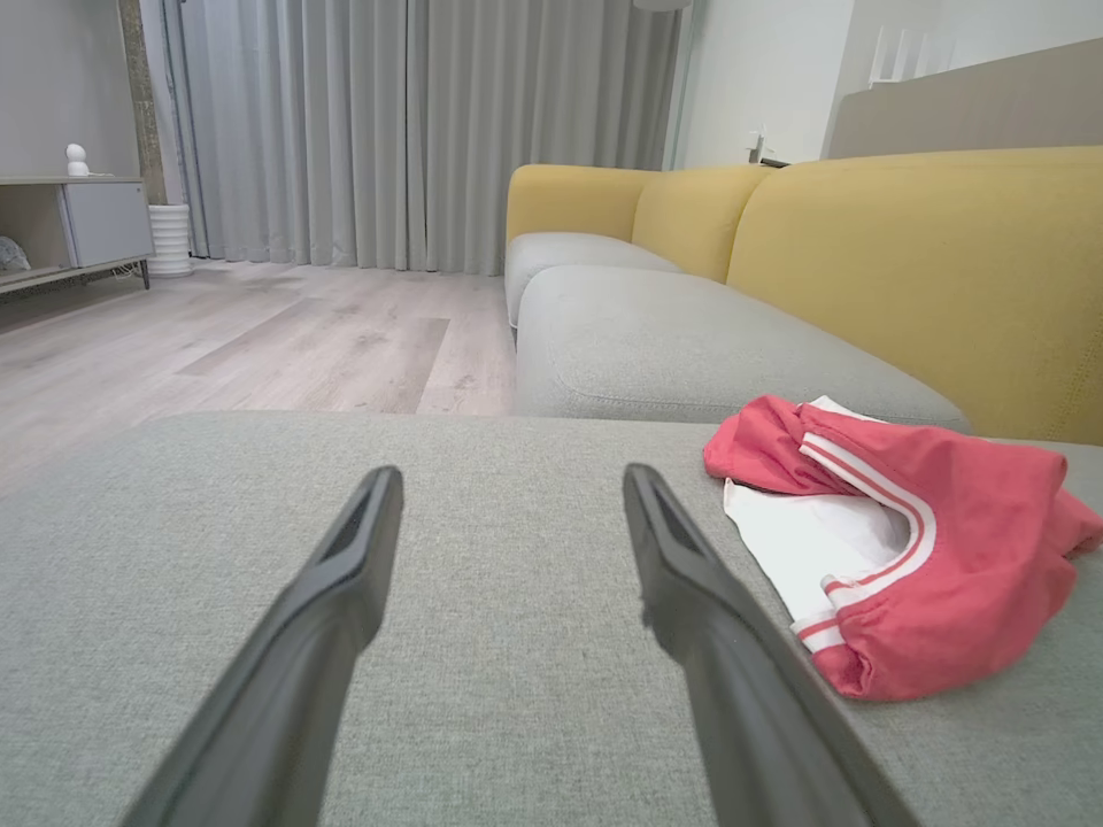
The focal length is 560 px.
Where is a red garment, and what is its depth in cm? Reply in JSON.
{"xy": [935, 618], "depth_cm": 22.1}
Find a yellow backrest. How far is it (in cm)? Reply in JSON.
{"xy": [1027, 271], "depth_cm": 70.3}
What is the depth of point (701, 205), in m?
1.847
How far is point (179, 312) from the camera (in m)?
2.257
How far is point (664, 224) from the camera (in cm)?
223.3
